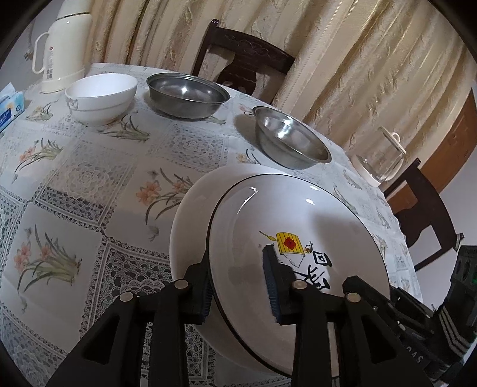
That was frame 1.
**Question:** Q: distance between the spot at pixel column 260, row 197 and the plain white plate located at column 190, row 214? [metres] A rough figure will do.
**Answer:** 0.07 meters

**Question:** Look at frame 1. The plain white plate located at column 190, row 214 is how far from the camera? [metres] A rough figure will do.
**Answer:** 0.12 meters

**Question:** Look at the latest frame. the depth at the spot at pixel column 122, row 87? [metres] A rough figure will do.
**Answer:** 0.20 meters

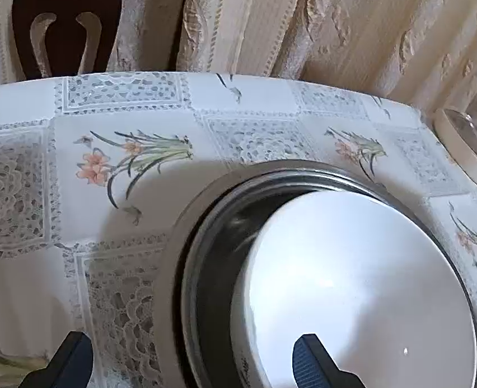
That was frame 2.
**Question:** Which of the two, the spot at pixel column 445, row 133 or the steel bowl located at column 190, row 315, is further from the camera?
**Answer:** The spot at pixel column 445, row 133

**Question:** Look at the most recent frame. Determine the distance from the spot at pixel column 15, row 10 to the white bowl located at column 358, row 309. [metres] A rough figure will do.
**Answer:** 0.53 meters

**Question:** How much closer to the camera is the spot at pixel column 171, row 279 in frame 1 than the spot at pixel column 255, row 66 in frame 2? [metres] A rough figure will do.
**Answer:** 0.37 meters

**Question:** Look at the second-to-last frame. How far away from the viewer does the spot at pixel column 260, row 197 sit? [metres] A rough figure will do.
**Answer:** 0.16 meters

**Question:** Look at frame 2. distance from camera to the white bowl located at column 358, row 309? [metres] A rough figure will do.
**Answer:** 0.16 meters

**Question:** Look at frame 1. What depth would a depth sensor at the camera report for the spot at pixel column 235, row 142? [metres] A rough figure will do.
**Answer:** 0.29 meters

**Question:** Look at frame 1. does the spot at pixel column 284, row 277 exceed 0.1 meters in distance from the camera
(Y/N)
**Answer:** N

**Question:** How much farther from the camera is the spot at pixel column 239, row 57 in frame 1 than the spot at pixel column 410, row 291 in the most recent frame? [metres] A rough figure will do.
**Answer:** 0.41 meters

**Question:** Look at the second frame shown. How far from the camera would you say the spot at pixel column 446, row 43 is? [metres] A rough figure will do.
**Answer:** 0.66 meters

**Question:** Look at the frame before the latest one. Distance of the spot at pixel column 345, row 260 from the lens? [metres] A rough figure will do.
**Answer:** 0.16 meters

